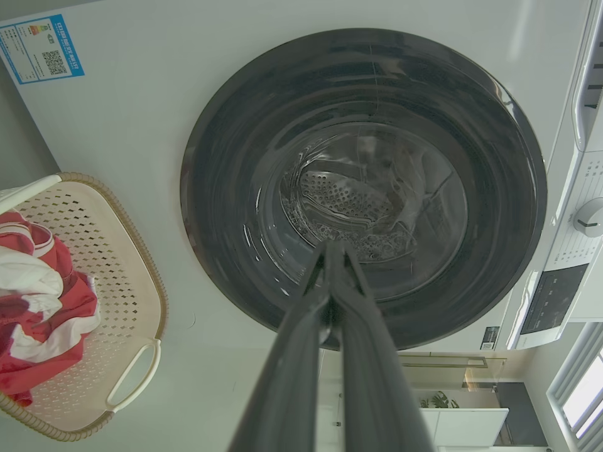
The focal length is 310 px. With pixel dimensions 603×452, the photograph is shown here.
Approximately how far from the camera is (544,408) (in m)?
2.332

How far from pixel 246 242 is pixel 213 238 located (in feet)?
0.159

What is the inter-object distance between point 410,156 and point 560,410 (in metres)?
3.200

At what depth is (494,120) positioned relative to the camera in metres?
0.317

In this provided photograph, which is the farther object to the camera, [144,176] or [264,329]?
[264,329]

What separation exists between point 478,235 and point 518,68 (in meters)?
0.210

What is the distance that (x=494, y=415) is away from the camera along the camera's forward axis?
7.288ft

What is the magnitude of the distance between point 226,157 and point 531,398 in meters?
3.557

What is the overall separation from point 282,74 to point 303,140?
9.3 cm

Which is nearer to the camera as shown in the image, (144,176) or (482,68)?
(482,68)

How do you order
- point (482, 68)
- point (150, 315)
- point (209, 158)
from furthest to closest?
1. point (150, 315)
2. point (209, 158)
3. point (482, 68)

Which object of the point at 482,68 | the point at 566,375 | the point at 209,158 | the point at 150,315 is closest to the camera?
the point at 482,68

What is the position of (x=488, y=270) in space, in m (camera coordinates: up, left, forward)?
(-0.065, -0.273, 0.411)

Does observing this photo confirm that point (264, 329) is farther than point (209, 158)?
Yes

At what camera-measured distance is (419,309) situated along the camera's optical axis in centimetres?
48.2

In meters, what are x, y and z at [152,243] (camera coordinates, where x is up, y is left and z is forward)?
(-0.030, 0.247, 0.524)

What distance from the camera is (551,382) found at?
7.376 ft

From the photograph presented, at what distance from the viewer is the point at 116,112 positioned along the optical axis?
0.425m

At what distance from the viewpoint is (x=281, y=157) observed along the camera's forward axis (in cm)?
43.2

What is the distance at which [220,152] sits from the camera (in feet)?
1.319

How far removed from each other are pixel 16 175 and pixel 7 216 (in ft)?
0.299

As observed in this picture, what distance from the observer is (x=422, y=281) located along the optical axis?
47.4 cm

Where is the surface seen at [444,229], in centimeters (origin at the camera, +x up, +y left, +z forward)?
(-0.5, -21.3, 43.2)
